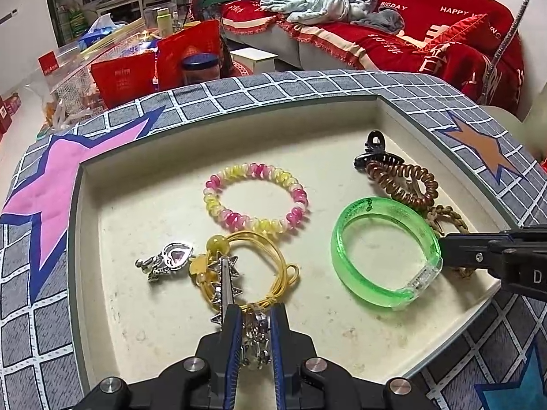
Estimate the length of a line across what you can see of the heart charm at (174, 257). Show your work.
True size ≈ 3.4 cm
Opposite edges: (144, 273), (193, 248)
Size in the image = √((193 − 144)² + (273 − 248)²) = 55 px
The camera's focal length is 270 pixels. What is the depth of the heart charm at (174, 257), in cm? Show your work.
Depth = focal length × true size / size in the image = 270 × 3.4 / 55 = 16.7 cm
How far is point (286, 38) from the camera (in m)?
1.25
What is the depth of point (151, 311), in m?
0.14
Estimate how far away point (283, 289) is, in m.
0.15
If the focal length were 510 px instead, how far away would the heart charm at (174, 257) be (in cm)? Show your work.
Depth = focal length × true size / size in the image = 510 × 3.4 / 55 = 31.5 cm
